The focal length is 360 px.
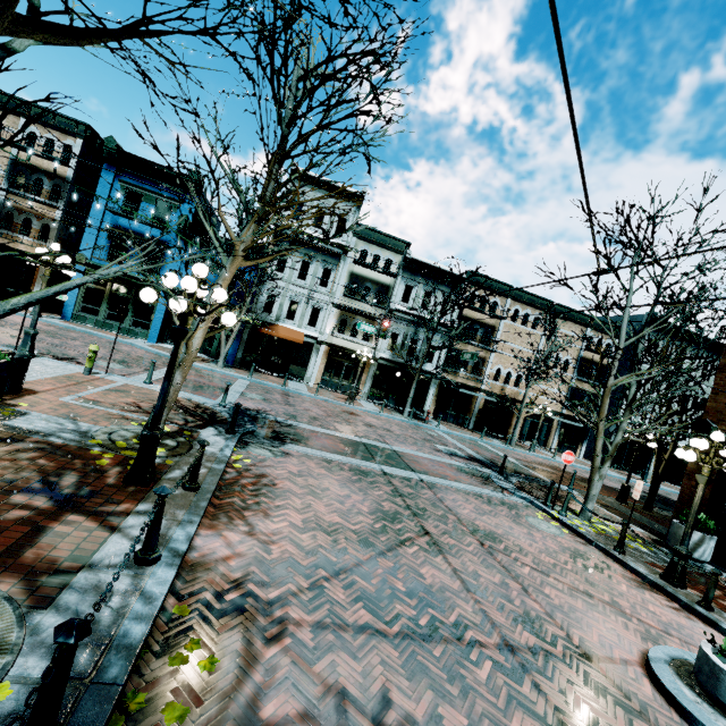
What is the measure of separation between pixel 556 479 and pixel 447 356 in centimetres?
1158

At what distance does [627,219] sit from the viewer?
11875 mm

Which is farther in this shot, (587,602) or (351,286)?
(351,286)

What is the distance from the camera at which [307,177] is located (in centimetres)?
2511

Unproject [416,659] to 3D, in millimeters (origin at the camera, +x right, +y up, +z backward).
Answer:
(615, -3384, -4141)

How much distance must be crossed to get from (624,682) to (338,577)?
157 inches

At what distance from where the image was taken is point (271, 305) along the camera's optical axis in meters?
25.5

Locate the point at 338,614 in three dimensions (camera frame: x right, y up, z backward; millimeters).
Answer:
(-302, -3107, -4488)

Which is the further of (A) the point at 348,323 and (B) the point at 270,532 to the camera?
(A) the point at 348,323

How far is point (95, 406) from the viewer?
29.0ft

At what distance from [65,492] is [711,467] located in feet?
41.2

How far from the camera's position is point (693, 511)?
8.39m

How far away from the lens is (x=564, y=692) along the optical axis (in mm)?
4309

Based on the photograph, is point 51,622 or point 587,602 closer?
point 51,622

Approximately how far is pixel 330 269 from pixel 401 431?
1349 centimetres

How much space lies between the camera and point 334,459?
10.7 meters

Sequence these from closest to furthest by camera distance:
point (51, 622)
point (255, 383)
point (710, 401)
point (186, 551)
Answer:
point (51, 622)
point (186, 551)
point (710, 401)
point (255, 383)

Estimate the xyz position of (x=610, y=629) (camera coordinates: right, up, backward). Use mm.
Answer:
(4100, -4400, -6004)

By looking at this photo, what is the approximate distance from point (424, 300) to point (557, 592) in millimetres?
22870

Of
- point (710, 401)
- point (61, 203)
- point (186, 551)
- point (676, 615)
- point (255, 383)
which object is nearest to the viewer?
point (186, 551)

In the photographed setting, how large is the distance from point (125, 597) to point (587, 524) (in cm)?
1236

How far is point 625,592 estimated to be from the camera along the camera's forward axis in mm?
7562

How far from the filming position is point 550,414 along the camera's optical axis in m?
25.2
